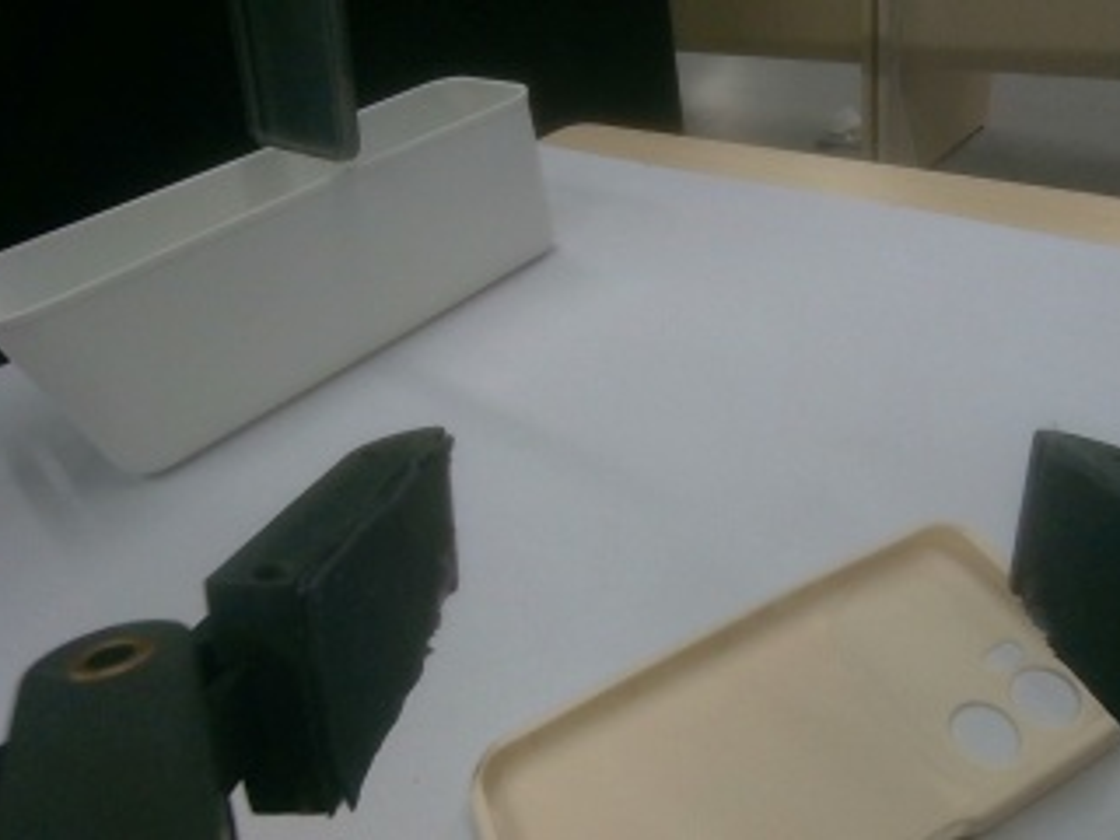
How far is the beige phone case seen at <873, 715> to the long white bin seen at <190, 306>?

323 millimetres.

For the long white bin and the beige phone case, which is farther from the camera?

The long white bin.

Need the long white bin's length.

259 millimetres.

